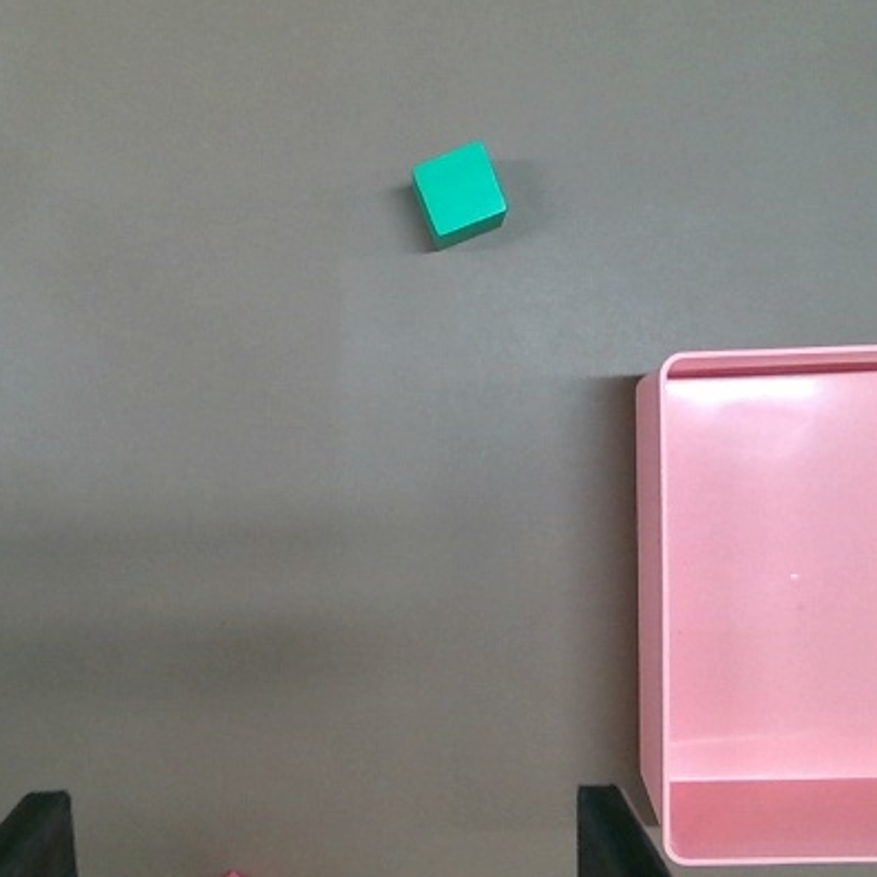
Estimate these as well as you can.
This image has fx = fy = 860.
What would you say the width of the green cube at (458, 188) is, in millimetres? No need to be exact. Number only.
50

Distance of the green cube at (458, 188) from the lens, in millimetres? No need to be exact. Number only.
557

